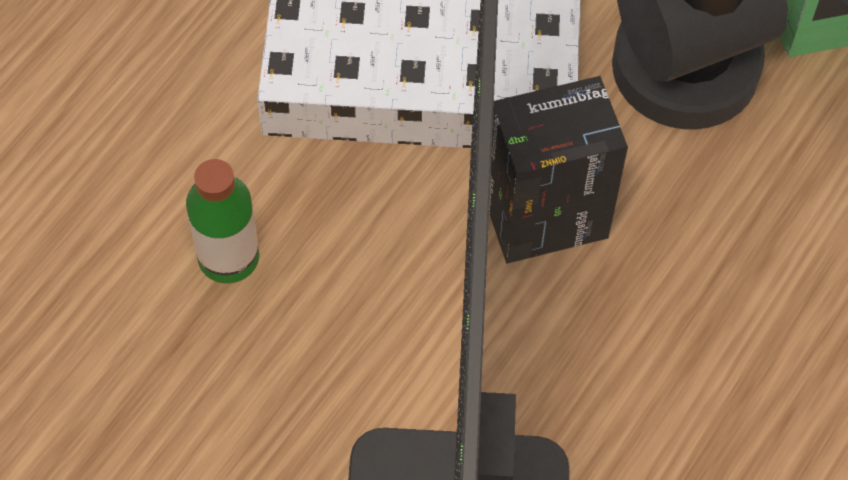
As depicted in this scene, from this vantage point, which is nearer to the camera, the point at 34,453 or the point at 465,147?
the point at 34,453

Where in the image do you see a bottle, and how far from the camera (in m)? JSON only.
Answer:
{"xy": [222, 223], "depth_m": 1.413}

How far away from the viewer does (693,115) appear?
5.074 feet

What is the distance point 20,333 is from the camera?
1474mm

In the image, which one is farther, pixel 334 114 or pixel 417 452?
pixel 334 114

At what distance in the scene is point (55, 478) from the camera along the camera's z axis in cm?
141.7

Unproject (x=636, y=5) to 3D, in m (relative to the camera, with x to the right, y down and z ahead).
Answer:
(0.174, -0.192, 1.503)

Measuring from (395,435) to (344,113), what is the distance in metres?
0.278

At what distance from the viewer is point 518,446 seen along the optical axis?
142.3cm

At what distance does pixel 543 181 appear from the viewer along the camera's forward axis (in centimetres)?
140.0

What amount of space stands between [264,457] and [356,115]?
297mm

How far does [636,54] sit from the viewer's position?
1.545 m

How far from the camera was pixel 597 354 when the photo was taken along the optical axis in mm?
1471

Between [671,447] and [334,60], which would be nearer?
[671,447]

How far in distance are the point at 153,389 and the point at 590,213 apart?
0.375 meters

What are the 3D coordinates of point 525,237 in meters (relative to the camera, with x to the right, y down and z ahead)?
(0.082, -0.002, 1.475)

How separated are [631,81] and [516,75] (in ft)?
0.336

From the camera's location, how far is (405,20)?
1.552 meters
